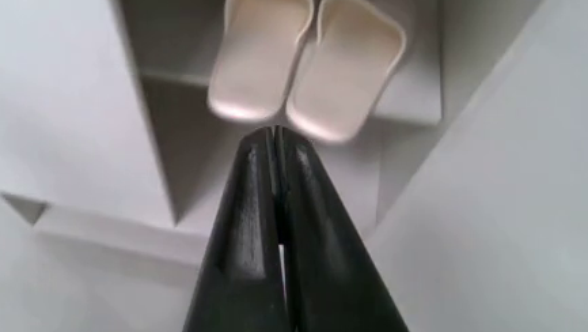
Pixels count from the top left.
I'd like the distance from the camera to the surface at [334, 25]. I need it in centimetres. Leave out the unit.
41
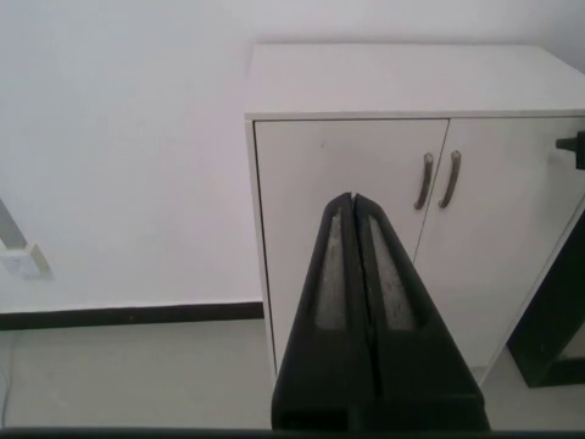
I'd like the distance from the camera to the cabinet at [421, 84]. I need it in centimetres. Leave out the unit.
51
